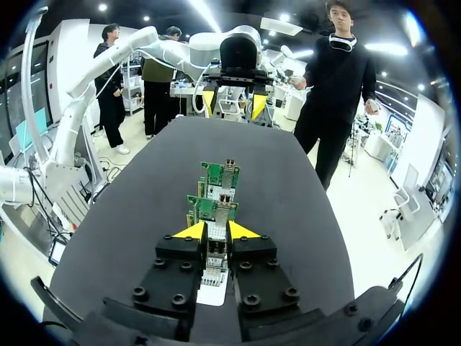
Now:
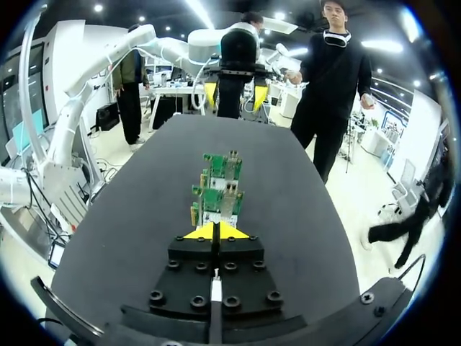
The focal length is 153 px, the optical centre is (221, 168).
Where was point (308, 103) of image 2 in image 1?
[312, 107]
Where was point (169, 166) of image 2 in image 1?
[169, 170]
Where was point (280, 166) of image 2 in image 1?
[280, 172]
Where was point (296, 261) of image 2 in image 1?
[290, 270]
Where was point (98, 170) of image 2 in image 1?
[101, 169]
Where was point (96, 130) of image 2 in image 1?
[100, 128]
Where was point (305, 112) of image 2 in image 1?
[308, 116]
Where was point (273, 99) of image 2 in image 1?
[277, 100]
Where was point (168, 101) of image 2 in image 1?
[172, 102]
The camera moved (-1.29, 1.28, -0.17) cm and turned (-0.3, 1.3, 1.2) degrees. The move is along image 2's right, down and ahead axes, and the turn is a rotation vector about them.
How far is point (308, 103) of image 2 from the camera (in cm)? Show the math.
Same point in image 1: (312, 107)
Lens distortion: too large to triangulate
Depth by eye ≈ 85.6 cm
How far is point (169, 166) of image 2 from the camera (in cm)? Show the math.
Same point in image 1: (169, 170)
Lens distortion: small
Corrected for the turn = (169, 170) rotated by (0.3, -1.3, -1.2) degrees = (165, 170)
Parallax in x = 165 - 169 = -4 px, too small to triangulate
Depth by eye ≈ 44.9 cm
